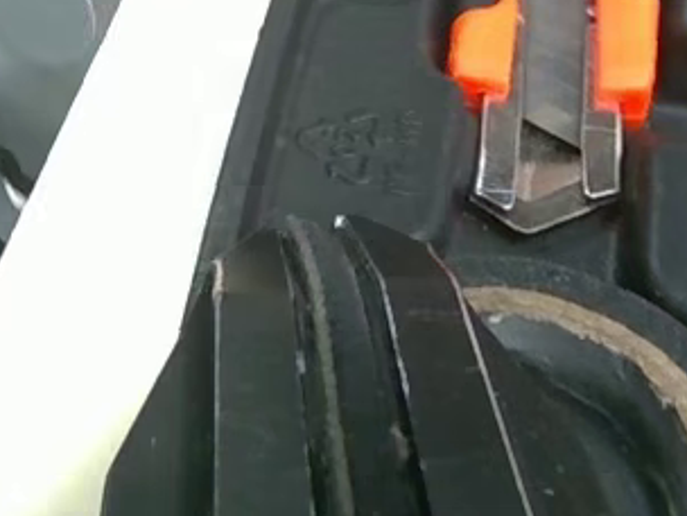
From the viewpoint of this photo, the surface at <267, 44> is 11.8 cm away.
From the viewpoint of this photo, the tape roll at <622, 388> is 9.7 cm away.
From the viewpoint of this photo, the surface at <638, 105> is 12.0 cm away.
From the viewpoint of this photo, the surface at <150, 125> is 13.6 cm away.
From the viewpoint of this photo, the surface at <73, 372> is 11.7 cm away.
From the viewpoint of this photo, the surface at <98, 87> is 14.0 cm away.
